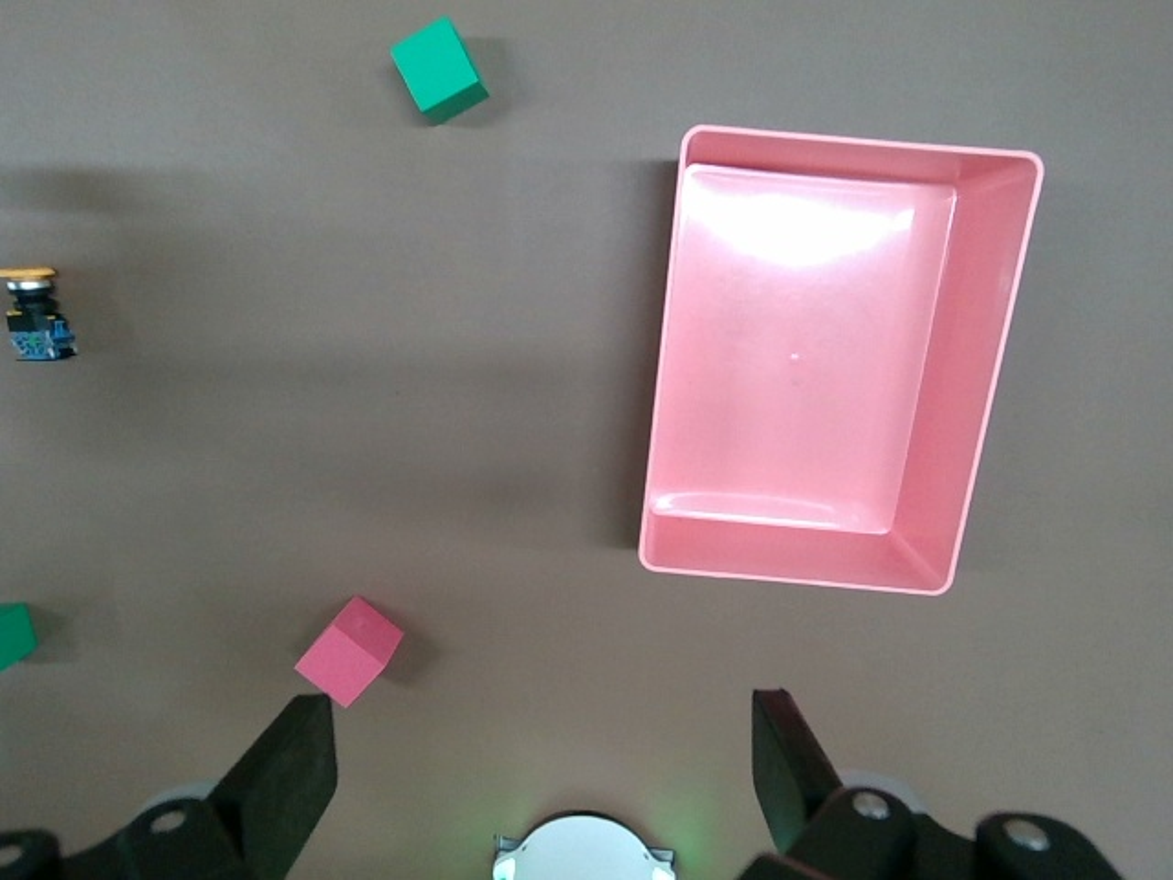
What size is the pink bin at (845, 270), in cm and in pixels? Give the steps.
True size ~ 32.3 cm
Edges: (817, 583), (864, 140)
Size in the image = sqrt((864 - 817)**2 + (583 - 140)**2) = 445 px
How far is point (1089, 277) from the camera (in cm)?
57.3
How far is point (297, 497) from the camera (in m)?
0.65
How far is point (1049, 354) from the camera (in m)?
0.59
